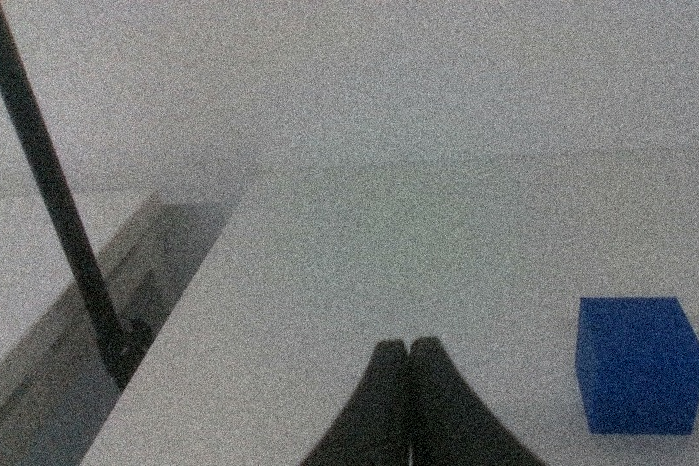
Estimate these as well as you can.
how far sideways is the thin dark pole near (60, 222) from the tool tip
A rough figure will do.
Left by 9 inches.
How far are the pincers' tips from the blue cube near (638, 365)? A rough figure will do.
8 inches.
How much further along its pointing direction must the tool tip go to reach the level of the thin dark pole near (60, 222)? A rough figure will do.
11 inches.
